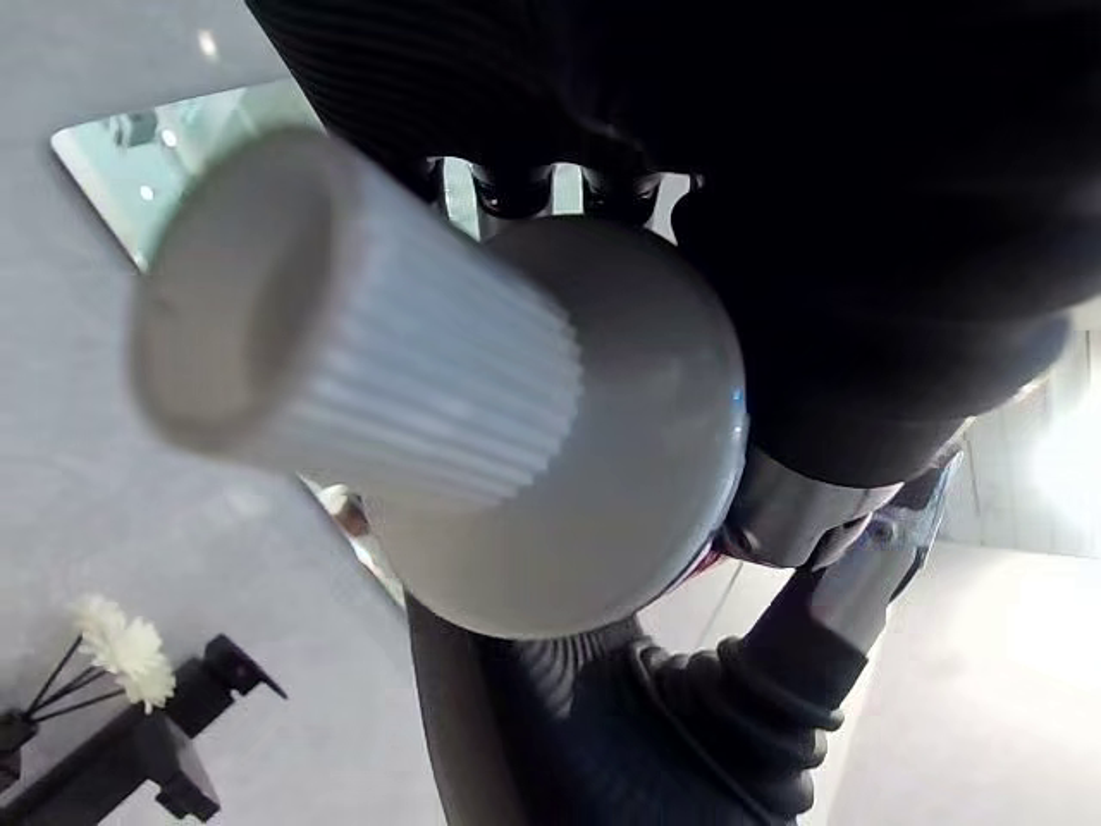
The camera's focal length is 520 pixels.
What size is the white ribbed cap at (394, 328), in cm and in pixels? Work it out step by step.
Real span ≈ 5.1 cm
Endpoints: (153, 265), (581, 378)
Apparent span = √((581 − 153)² + (378 − 265)²) = 443 px
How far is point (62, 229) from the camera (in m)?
0.363
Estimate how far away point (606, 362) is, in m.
0.068
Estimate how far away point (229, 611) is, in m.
0.429
